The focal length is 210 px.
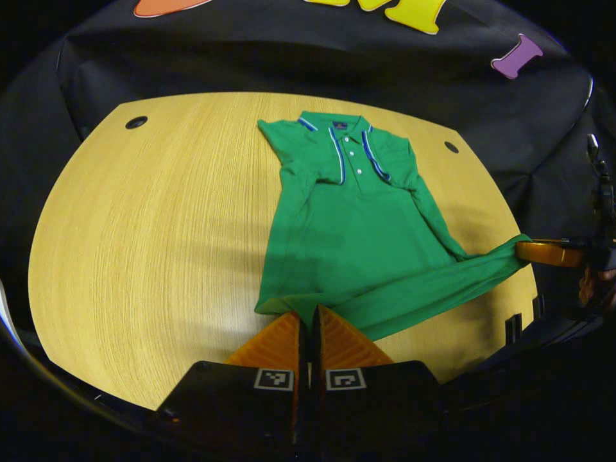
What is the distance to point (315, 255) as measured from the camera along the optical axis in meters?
0.204

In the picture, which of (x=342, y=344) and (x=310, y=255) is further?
(x=310, y=255)

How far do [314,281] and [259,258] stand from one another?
0.062m

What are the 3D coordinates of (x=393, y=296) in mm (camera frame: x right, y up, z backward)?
(82, -72, -178)

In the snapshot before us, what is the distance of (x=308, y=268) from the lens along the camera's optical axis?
19.7cm

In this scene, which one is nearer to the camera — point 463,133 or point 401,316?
point 401,316

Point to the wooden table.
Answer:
[149,243]

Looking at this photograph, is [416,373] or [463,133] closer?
[416,373]

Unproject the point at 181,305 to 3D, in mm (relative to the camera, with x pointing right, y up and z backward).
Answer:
(-140, -91, -181)

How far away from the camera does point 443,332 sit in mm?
189

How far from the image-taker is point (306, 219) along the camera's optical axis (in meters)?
0.221

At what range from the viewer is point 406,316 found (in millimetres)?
173

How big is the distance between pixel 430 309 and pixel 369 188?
7.26 inches

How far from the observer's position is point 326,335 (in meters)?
0.094

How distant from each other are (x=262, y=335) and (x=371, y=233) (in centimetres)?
17.3

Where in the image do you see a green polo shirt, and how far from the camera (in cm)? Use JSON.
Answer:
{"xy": [353, 224], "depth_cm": 22.7}

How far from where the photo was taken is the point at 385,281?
200 millimetres

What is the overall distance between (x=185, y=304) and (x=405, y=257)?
0.255m

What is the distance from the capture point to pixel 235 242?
223 mm
